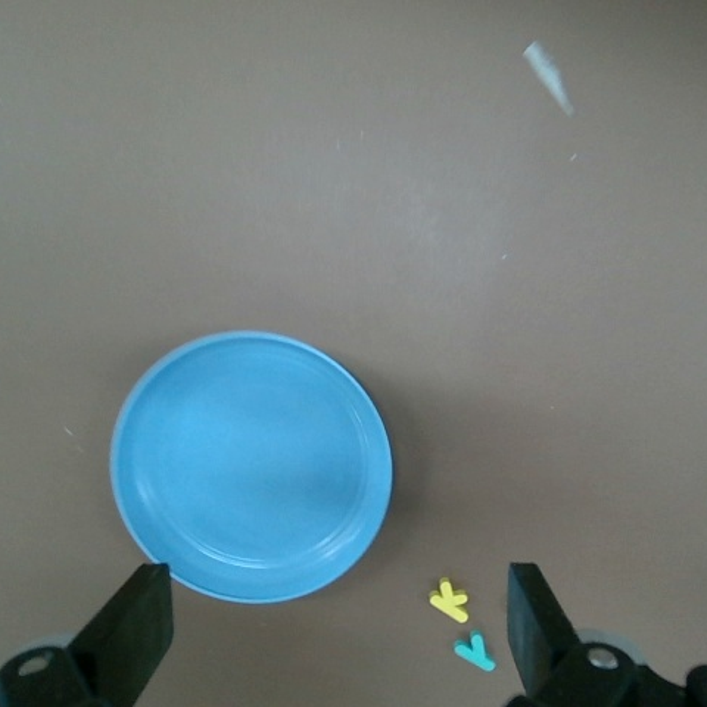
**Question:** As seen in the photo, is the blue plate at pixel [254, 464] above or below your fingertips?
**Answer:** Above

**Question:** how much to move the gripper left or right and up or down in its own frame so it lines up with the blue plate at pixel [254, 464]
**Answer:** 8.2cm left, then 3.8cm down

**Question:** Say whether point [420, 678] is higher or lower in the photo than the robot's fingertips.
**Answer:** Lower

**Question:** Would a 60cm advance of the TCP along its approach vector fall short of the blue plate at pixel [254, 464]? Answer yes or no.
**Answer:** No

